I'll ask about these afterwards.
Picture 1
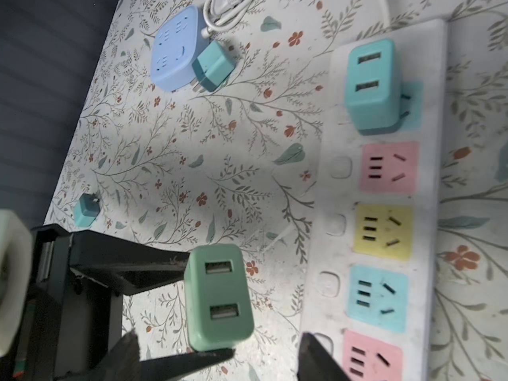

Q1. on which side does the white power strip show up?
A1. right

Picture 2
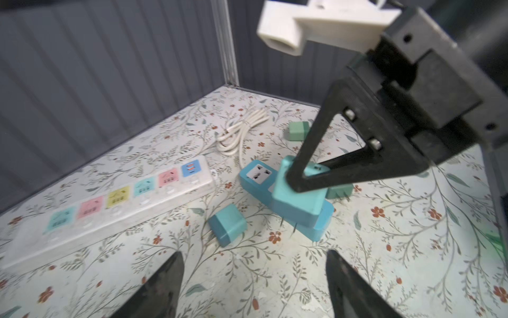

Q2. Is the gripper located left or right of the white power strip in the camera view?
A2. right

